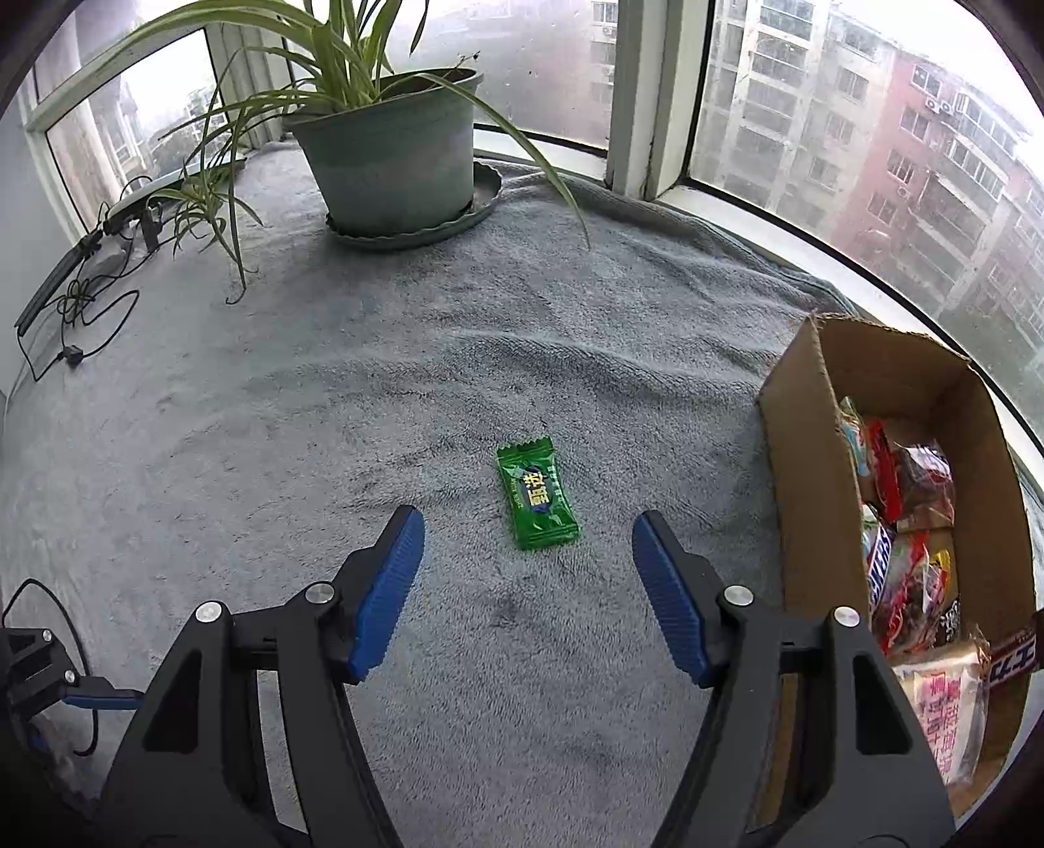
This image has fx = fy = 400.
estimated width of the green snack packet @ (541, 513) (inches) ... 0.8
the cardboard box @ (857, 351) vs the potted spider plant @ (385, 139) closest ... cardboard box
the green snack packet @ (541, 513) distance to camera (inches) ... 6.2
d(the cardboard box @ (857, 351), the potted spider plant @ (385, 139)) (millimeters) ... 293
